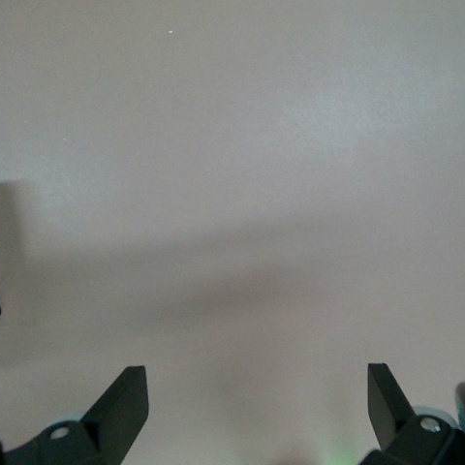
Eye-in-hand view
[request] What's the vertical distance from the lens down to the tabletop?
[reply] 0.601 m
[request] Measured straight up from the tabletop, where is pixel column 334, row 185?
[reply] 0.000 m
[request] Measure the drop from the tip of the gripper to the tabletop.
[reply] 0.451 m
